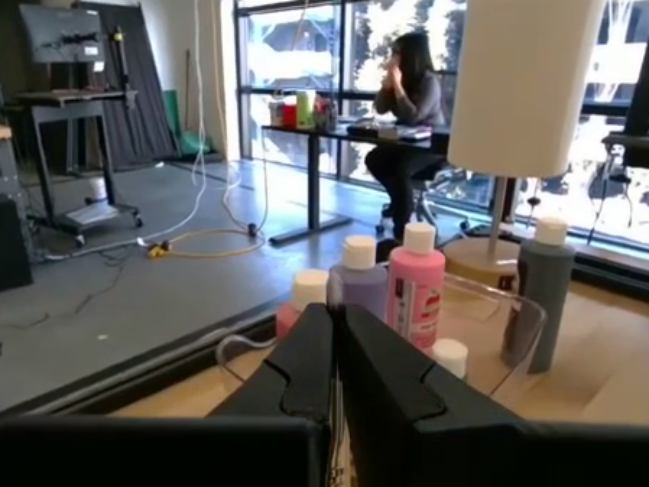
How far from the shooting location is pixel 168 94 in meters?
4.964

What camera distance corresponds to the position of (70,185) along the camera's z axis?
3.828m

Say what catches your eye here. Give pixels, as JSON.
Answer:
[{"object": "tray", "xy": [515, 304]}]

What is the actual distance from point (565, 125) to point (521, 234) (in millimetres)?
284

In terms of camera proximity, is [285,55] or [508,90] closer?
[508,90]

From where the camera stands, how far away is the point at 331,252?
2967 mm

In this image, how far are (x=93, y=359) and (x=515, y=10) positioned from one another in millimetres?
1895

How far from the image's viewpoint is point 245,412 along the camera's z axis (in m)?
0.059

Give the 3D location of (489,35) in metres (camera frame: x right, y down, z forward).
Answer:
(0.201, -0.256, 0.590)

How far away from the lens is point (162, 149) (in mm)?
4824

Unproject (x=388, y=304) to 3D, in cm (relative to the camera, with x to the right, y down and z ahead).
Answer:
(5.9, 5.8, 45.0)

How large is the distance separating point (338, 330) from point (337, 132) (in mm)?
2477

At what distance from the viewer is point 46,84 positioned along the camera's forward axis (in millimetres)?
2943

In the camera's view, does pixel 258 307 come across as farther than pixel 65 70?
No

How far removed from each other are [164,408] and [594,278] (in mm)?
625

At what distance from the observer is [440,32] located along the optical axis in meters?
3.395

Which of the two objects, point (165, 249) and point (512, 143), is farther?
point (165, 249)

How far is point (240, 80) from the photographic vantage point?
489.4 centimetres
